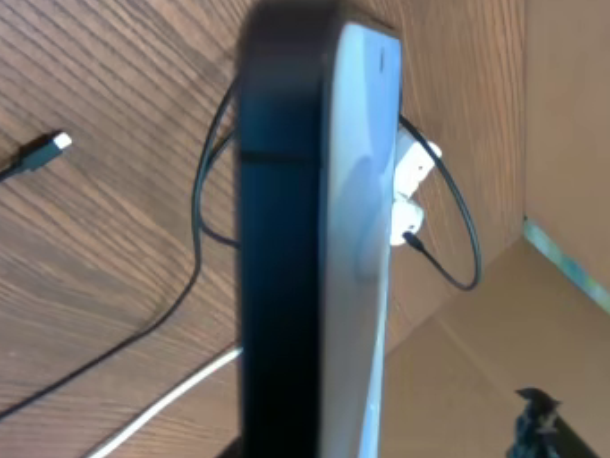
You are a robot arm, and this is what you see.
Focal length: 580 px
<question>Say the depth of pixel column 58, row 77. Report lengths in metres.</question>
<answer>roughly 0.330 metres</answer>
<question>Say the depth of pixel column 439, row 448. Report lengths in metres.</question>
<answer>roughly 0.906 metres</answer>
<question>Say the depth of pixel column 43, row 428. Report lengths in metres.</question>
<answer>roughly 0.544 metres</answer>
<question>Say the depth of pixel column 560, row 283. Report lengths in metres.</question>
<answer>roughly 0.948 metres</answer>
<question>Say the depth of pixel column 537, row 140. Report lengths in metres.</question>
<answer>roughly 0.700 metres</answer>
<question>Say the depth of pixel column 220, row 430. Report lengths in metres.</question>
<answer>roughly 0.775 metres</answer>
